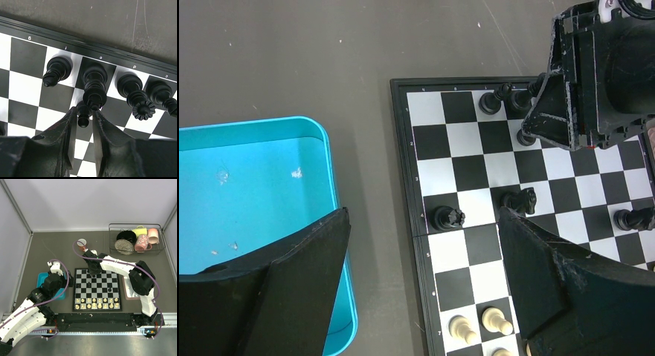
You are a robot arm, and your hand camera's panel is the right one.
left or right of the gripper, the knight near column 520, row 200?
right
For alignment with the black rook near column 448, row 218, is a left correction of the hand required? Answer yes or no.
No.
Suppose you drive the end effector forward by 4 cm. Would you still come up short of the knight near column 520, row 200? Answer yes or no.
Yes.
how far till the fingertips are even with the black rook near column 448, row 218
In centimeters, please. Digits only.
6.1
